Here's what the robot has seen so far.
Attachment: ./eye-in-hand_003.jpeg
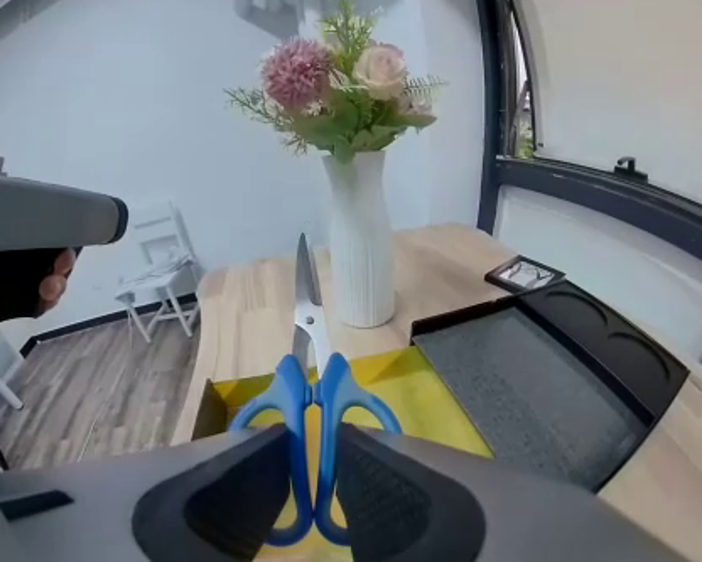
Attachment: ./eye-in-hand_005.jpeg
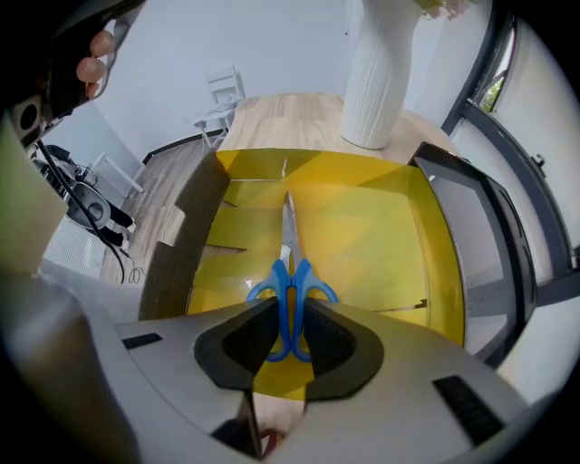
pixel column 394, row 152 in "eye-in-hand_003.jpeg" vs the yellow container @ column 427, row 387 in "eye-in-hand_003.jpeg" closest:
the yellow container @ column 427, row 387 in "eye-in-hand_003.jpeg"
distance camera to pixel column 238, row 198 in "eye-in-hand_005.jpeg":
6 inches
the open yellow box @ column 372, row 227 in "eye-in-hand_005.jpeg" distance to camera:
5 inches
